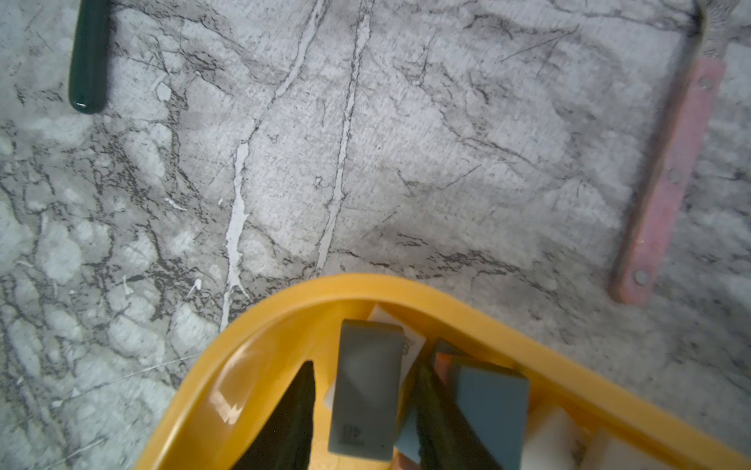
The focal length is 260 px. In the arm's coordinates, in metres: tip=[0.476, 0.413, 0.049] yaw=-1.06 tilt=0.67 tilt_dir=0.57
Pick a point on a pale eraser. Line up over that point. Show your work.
Pale eraser: pixel (415, 346)
Spot straight below the gripper: (368, 374)
Gap right in the picture ≈ 0.019 m
Gap up in the picture ≈ 0.008 m
Picture right, in the arm's axes = (cos(yaw), sin(yaw)) = (cos(-1.06), sin(-1.06)) = (0.489, -0.872)
Picture up, in the arm's axes = (-sin(yaw), cos(yaw)) = (0.872, 0.489)
Move = gap right × picture right + gap up × picture up = 0.019 × (0.489, -0.872) + 0.008 × (0.872, 0.489) = (0.016, -0.013) m
Goal = tip + move = (0.476, 0.413) + (0.016, -0.013) = (0.492, 0.400) m
Length of the move = √(0.016² + (-0.013)²) = 0.021 m
Lined up before the move (within 0.02 m)? 0.021 ≥ 0.02, so no
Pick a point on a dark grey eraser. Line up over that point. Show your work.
Dark grey eraser: pixel (371, 343)
Spot straight below the gripper: (368, 374)
Gap right in the picture ≈ 0.001 m
Gap up in the picture ≈ 0.011 m
Picture right, in the arm's axes = (cos(yaw), sin(yaw)) = (cos(-1.06), sin(-1.06)) = (0.489, -0.872)
Picture up, in the arm's axes = (-sin(yaw), cos(yaw)) = (0.872, 0.489)
Move = gap right × picture right + gap up × picture up = 0.001 × (0.489, -0.872) + 0.011 × (0.872, 0.489) = (0.010, 0.005) m
Goal = tip + move = (0.476, 0.413) + (0.010, 0.005) = (0.486, 0.418) m
Length of the move = √(0.010² + 0.005²) = 0.011 m
Lined up before the move (within 0.02 m)? 0.011 < 0.02, so yes
